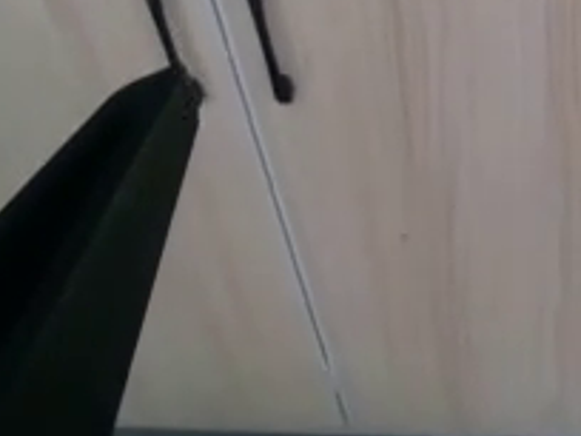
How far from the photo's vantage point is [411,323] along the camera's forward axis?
3.126 feet

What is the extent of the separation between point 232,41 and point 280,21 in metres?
0.044

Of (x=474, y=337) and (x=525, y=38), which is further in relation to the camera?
(x=474, y=337)

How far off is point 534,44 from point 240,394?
2.070 ft

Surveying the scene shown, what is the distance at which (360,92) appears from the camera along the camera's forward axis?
71.9 cm

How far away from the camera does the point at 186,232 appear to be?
35.13 inches

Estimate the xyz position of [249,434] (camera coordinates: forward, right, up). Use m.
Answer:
(1.212, -0.042, -0.266)

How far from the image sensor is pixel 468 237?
83.1 centimetres

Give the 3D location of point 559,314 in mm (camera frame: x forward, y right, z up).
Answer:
(895, 266, -97)

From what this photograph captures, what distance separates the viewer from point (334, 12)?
664mm

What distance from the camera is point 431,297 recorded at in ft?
2.989

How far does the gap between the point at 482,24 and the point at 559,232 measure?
243 mm

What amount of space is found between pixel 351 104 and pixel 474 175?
0.402 feet

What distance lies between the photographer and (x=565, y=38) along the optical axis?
2.102ft

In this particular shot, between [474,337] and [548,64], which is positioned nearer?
[548,64]

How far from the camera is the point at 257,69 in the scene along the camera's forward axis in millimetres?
722
